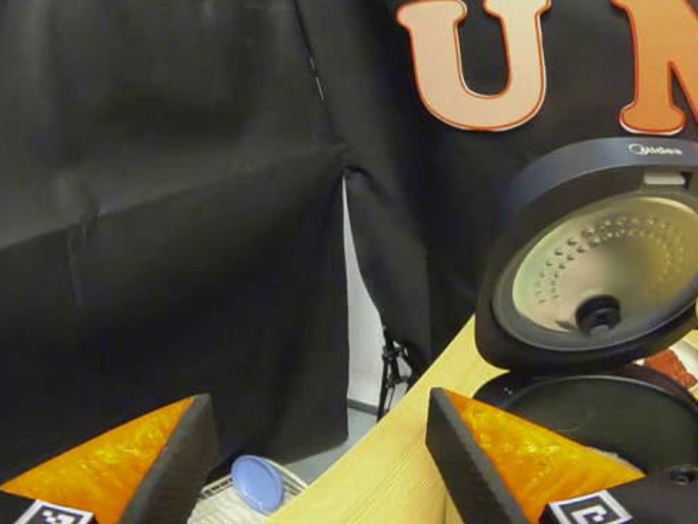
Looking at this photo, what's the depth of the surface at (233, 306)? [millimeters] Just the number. 849
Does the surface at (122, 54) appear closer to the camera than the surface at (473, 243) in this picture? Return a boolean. true
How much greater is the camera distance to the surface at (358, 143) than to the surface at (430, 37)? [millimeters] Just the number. 215
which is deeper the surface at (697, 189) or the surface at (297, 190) surface at (297, 190)
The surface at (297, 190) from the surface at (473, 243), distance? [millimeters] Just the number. 417
